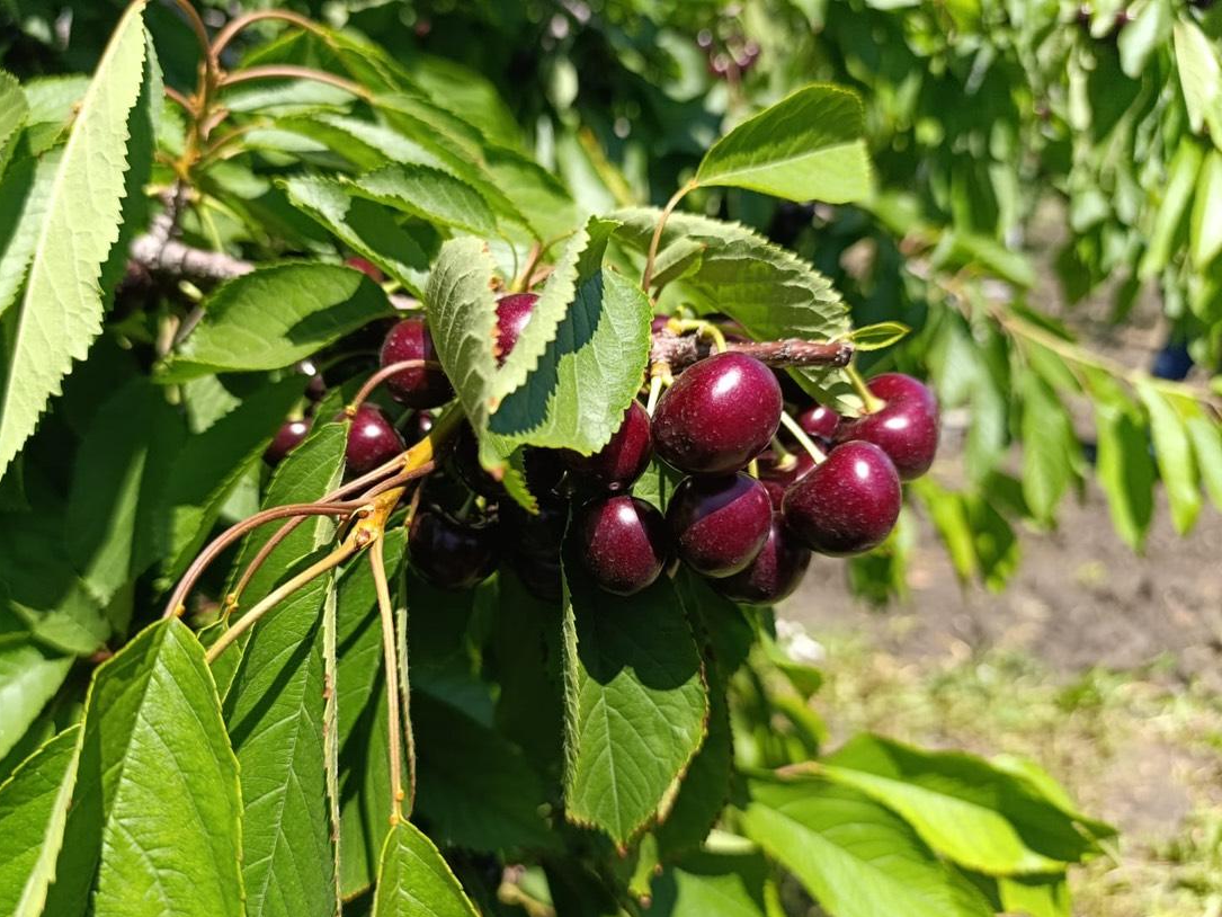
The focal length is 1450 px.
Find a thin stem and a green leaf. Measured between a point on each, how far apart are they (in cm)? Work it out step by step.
Thin stem: pixel (390, 674), depth ≈ 25.4 cm
Green leaf: pixel (148, 849), depth ≈ 23.2 cm
Gap across the image ≈ 4.4 cm
Depth gap = 25.4 - 23.2 = 2.2 cm
Total distance = sqrt(gap across the image^2 + depth gap^2) = sqrt(4.4^2 + 2.2^2) = 4.9 cm
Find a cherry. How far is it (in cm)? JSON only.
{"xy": [717, 414], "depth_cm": 25.0}
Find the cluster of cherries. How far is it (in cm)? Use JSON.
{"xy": [707, 510], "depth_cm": 25.9}
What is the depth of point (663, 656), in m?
0.279
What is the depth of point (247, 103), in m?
0.362
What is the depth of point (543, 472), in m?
0.268
